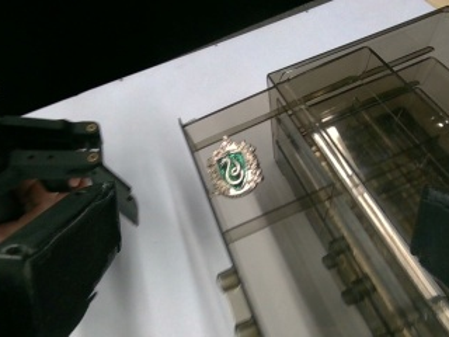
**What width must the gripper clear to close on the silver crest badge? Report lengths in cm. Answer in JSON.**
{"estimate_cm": 3.1}

